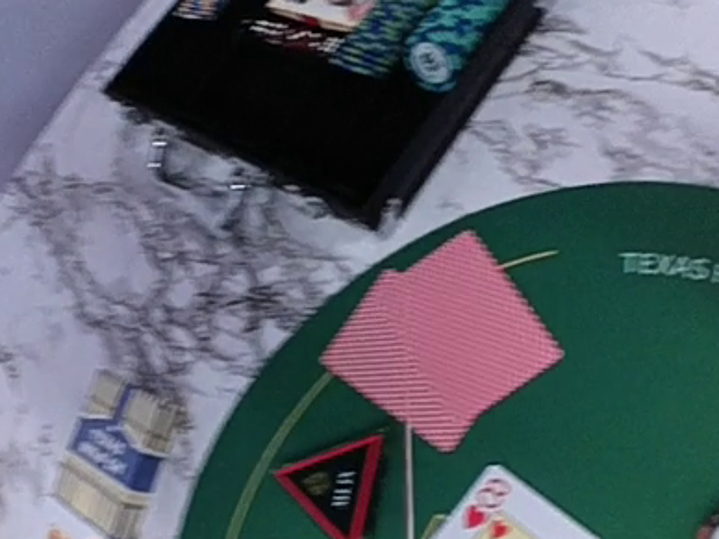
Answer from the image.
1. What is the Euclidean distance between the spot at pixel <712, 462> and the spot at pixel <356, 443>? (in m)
0.17 m
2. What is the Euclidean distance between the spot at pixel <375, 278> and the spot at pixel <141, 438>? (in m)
0.16 m
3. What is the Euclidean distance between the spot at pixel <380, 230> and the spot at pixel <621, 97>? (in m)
0.16 m
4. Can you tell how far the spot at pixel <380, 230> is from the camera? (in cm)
36 cm
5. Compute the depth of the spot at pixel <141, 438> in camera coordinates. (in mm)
349 mm
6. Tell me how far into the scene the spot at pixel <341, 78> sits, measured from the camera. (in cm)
40 cm
